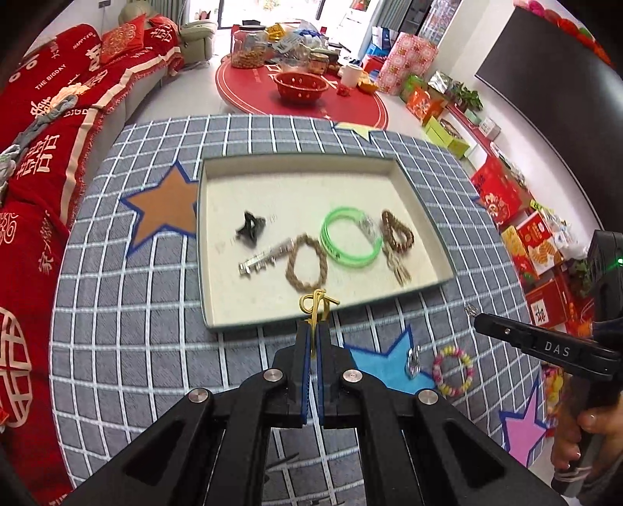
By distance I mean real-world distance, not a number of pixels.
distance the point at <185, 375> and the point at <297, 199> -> 9.3 in
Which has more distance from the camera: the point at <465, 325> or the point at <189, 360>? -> the point at <465, 325>
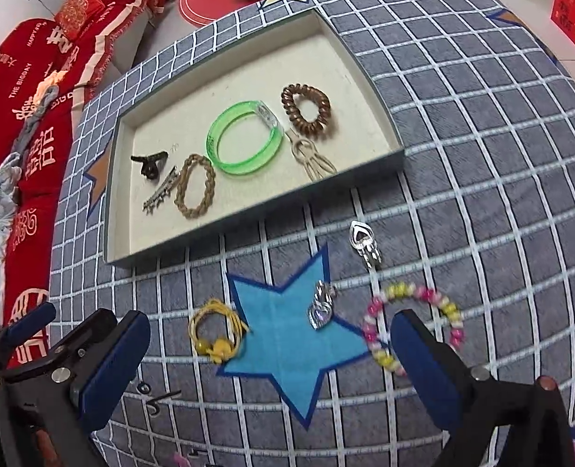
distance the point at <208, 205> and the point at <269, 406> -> 7.1 in
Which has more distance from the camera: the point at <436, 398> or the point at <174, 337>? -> the point at <174, 337>
